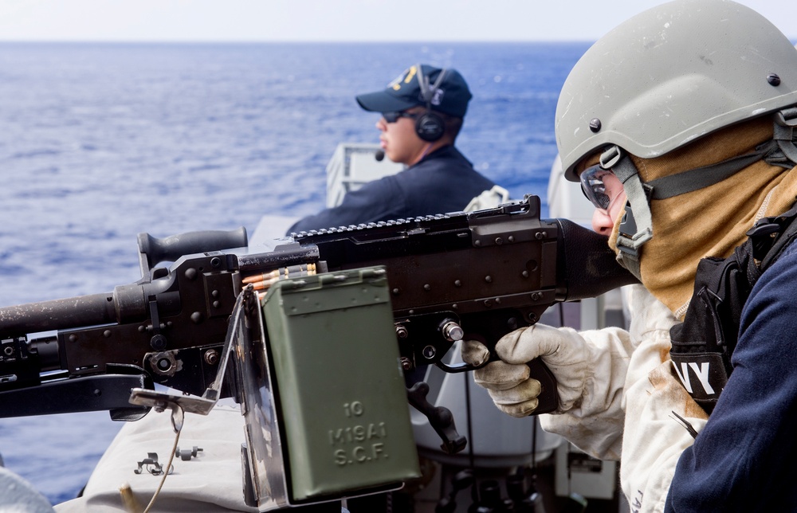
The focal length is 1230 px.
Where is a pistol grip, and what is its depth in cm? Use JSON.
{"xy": [544, 386], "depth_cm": 133.3}
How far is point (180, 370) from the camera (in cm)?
121.5
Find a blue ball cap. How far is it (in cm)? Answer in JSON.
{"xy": [413, 92], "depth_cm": 236.0}
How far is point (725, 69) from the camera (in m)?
1.177
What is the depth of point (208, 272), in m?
1.196
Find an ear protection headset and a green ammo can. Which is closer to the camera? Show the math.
Ear protection headset: pixel (429, 118), depth ~ 232.4 cm
Green ammo can: pixel (339, 385), depth ~ 95.9 cm
Compare the depths: 95.9 < 232.4
Closer to the camera: green ammo can
